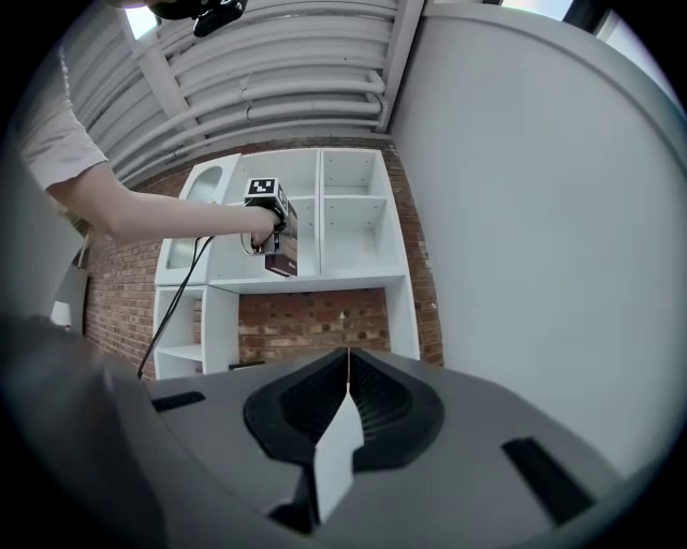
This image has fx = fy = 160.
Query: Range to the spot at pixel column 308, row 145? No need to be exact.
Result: approx. 43 in
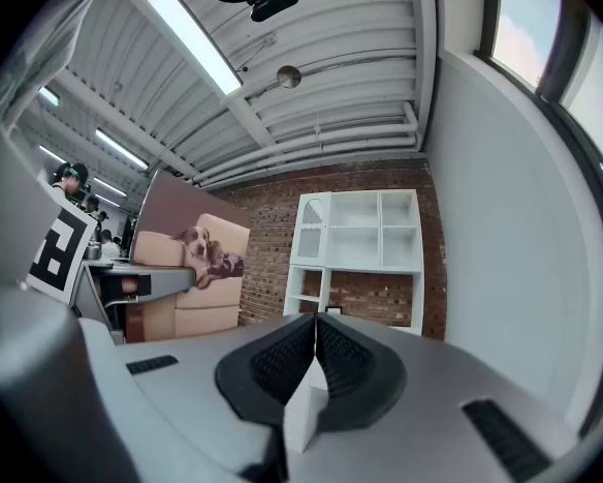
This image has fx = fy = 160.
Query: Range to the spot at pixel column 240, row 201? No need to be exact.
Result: approx. 92 in
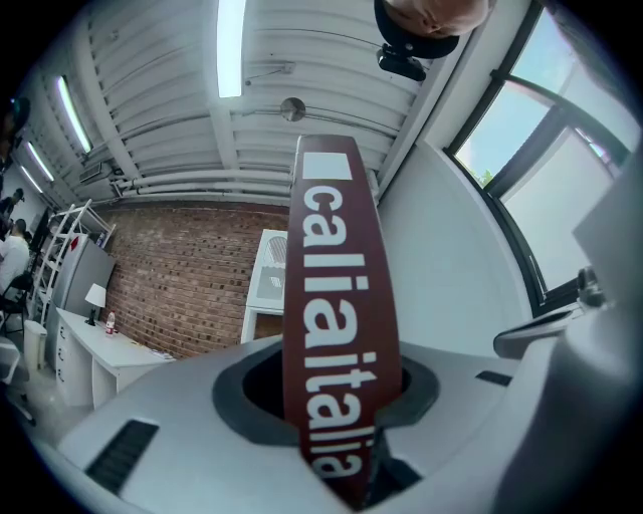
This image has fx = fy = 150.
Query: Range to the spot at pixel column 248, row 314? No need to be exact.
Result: approx. 37 in
